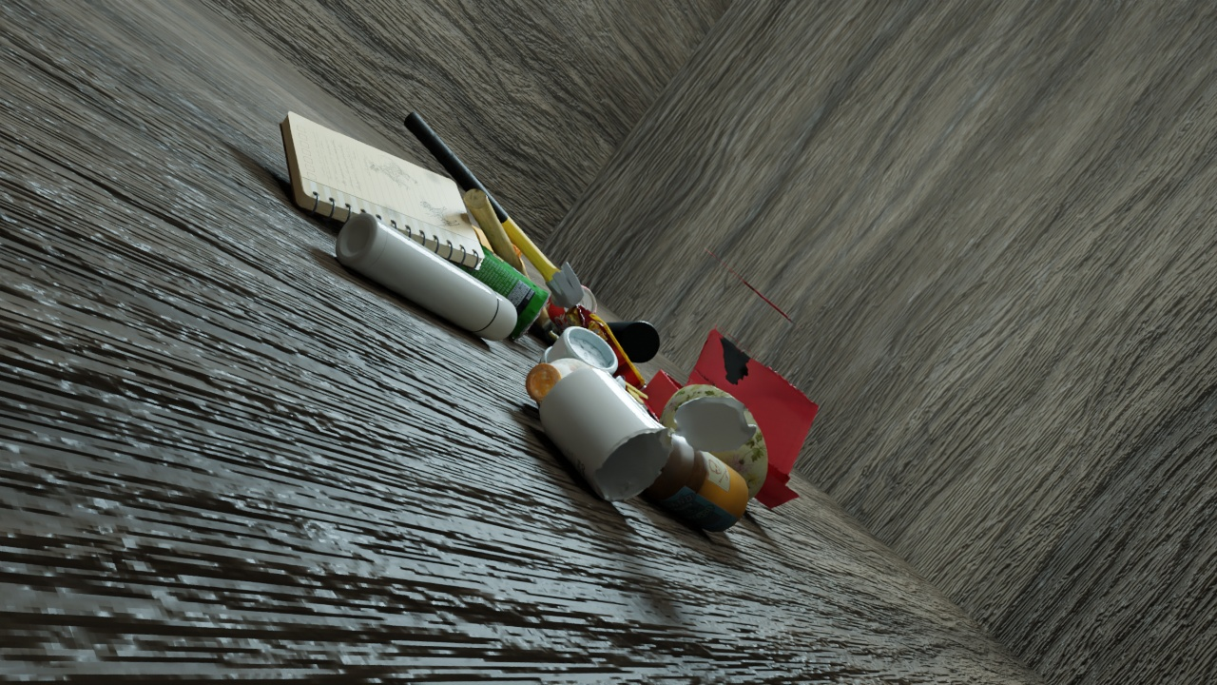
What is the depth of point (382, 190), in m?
0.966
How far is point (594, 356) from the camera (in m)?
1.312
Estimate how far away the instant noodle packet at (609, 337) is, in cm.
122.0
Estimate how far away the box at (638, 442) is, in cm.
72.7
